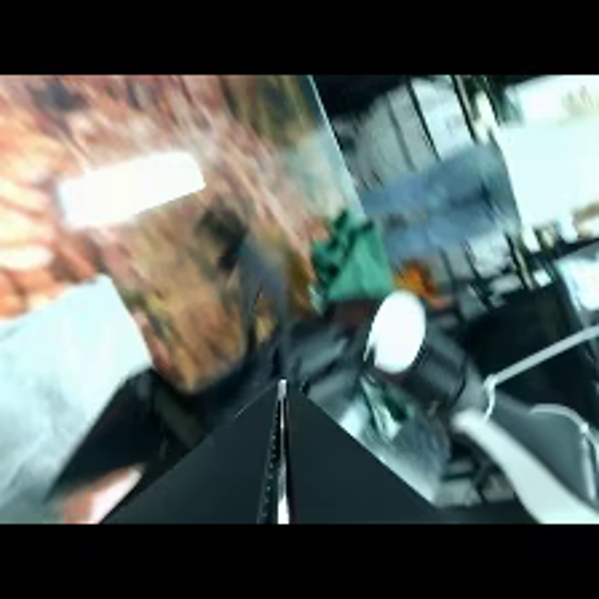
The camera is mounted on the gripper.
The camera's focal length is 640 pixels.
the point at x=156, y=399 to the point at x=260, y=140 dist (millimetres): 470
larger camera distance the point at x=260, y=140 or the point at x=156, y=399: point at x=260, y=140
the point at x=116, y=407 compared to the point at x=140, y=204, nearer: point at x=116, y=407
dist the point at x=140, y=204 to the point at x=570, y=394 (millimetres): 1341
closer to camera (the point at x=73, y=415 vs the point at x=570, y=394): point at x=73, y=415
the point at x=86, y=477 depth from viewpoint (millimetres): 555
